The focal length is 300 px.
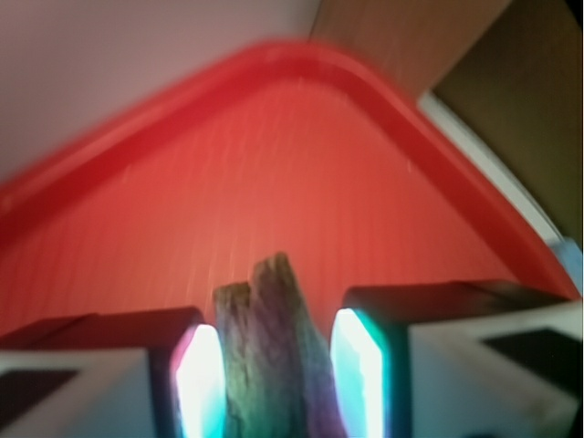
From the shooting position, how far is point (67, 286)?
4.70 inches

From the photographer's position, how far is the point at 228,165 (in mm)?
147

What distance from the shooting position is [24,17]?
0.265 ft

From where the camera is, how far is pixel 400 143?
165mm

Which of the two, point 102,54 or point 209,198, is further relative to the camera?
point 209,198

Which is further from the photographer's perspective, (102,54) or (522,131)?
(522,131)

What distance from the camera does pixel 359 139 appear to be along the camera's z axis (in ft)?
0.542

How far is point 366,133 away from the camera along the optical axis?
167 mm

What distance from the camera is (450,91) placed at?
185 mm

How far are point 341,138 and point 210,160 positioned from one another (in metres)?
0.072

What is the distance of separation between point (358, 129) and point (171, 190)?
10.6cm

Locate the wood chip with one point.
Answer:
(273, 350)

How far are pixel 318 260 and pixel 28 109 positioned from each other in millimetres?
132

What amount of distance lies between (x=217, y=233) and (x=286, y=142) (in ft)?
0.196

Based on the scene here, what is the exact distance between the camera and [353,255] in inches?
5.71

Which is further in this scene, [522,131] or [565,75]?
[522,131]

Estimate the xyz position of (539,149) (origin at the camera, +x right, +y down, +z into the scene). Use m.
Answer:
(0.155, -0.044, 0.164)

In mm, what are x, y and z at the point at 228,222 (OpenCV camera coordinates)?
(-22, -1, 139)
